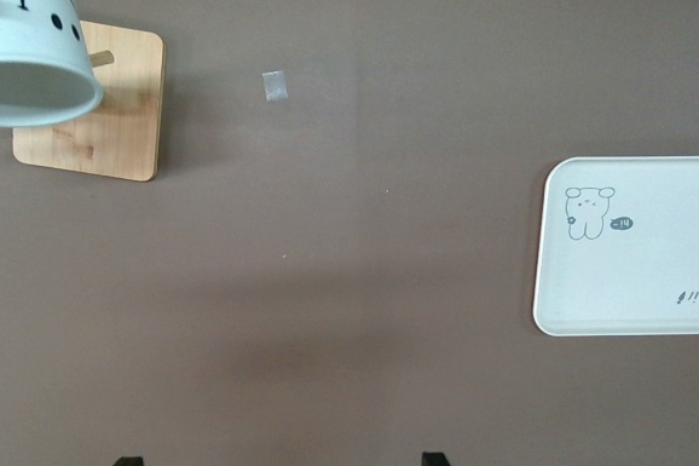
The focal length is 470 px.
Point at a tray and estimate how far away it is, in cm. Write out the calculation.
Location: (619, 233)
Edge pixels: (616, 157), (616, 334)
Size in pixels = 334 - 157 = 177 px
Physical size ≈ 22.1 cm
Distance = focal length * physical size / size in pixels = 470 * 22.1 / 177 = 58.7 cm
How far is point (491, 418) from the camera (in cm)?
62.5
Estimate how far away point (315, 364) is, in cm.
60.5
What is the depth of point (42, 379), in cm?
60.5
